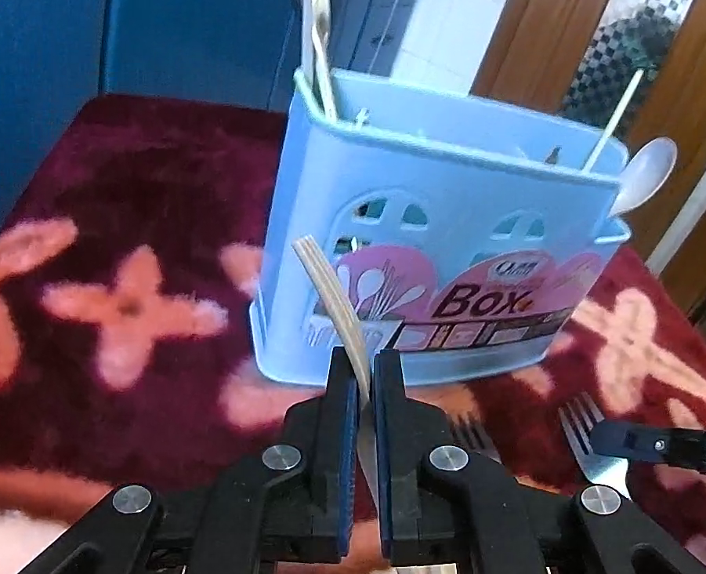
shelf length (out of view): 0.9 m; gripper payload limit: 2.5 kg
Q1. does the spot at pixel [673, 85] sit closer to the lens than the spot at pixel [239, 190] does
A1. No

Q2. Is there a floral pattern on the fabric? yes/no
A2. Yes, orange-pink flowers.

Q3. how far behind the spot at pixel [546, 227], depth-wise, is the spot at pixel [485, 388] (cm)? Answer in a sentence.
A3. The additional distance from the camera to the spot at pixel [485, 388], beyond the spot at pixel [546, 227], is 6.5 centimetres.

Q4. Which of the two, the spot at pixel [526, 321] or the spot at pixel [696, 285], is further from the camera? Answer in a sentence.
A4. Given the spot at pixel [526, 321] and the spot at pixel [696, 285], the farther one from the lens is the spot at pixel [696, 285].

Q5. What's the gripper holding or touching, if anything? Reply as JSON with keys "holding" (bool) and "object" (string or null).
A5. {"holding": true, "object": "thin, light-colored utensil handle or stick"}

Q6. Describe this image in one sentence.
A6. A black two-finger gripper is in front of a light blue plastic utensil holder on a dark red floral blanket, with forks lying nearby.

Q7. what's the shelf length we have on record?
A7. 0.9 m

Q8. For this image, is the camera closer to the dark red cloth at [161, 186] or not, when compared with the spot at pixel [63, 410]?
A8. No

